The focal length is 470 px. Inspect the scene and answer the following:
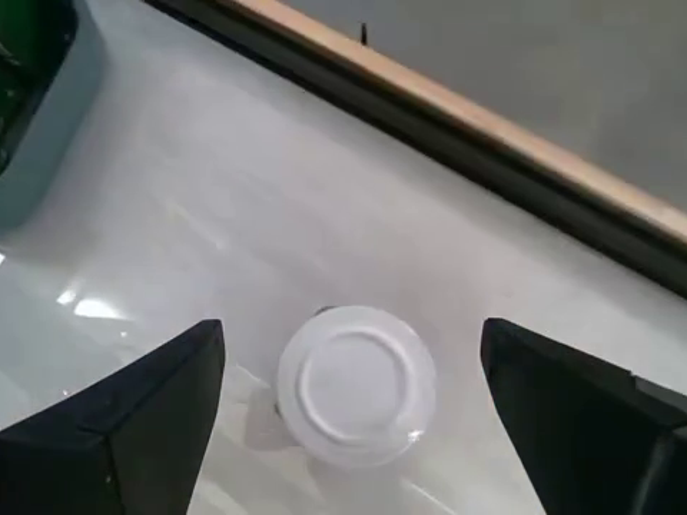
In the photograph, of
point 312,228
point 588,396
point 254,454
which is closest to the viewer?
point 588,396

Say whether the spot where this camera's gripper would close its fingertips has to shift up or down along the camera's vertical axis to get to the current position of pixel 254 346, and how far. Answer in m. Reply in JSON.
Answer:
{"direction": "down", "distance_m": 0.027}

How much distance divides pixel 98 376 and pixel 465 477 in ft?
0.62

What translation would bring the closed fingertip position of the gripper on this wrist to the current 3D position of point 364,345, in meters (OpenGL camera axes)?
(0.002, -0.006, -0.020)

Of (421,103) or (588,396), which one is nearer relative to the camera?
(588,396)

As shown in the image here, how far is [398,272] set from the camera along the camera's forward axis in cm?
24.9

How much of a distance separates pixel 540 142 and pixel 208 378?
0.24m

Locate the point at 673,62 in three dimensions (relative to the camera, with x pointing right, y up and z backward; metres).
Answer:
(0.832, 0.495, -1.220)

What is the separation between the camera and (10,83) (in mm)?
239

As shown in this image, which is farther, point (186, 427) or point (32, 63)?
point (32, 63)

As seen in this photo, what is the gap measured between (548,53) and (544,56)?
0.01m

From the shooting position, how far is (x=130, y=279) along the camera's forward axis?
24.5 cm

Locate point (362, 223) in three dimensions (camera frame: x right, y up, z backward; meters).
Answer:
(0.010, 0.018, -0.255)

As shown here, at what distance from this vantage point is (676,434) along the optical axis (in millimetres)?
60

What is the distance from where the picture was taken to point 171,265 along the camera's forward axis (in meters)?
0.25

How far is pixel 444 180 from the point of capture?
0.26 meters

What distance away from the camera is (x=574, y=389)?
76mm

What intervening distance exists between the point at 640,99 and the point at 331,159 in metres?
1.23

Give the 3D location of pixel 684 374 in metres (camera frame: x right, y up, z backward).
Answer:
(0.168, -0.058, -0.238)

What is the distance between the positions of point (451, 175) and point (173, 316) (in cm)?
17.0

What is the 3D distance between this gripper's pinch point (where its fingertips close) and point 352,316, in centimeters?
2.3

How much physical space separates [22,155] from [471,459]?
0.897ft

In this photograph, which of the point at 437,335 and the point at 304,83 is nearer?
the point at 437,335

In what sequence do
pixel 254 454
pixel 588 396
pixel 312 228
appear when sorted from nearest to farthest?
1. pixel 588 396
2. pixel 254 454
3. pixel 312 228

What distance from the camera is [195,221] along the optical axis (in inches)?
10.01

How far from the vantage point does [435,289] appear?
247 millimetres

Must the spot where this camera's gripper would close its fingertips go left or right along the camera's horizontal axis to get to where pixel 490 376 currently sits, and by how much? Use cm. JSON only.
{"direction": "right", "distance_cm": 2.9}
